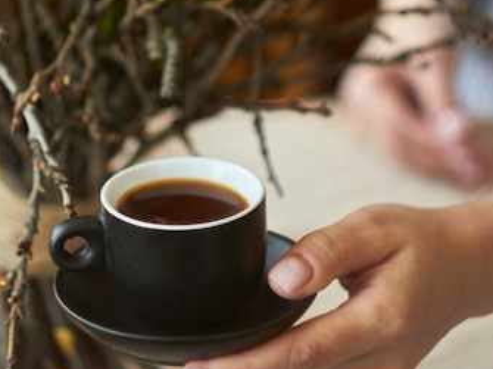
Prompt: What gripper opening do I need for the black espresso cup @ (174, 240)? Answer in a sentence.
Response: The real-world width of the black espresso cup @ (174, 240) is close to 7.2 cm.

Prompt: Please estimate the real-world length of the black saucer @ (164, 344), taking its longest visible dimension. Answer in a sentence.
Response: The estimate for the length of the black saucer @ (164, 344) is 9.9 cm.

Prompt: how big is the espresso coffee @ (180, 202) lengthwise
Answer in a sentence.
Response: From one end to the other, the espresso coffee @ (180, 202) is roughly 5.6 cm.

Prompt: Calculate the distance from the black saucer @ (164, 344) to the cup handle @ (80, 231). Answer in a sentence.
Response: The real-world distance between the black saucer @ (164, 344) and the cup handle @ (80, 231) is approximately 5.9 cm.

